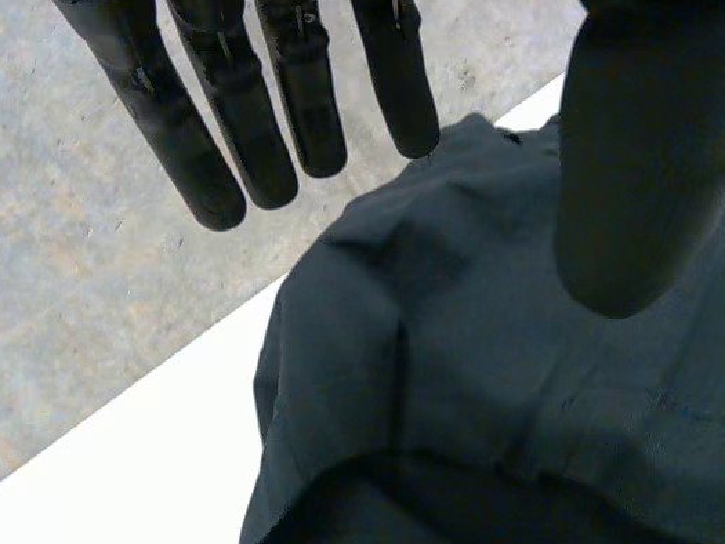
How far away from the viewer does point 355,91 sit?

About 0.660 meters.

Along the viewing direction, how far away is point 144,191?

About 0.598 meters.

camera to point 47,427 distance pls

About 0.587 meters.

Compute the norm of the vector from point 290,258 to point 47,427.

About 0.316 meters.

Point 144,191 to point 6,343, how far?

About 0.208 meters.

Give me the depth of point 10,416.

About 0.575 meters.

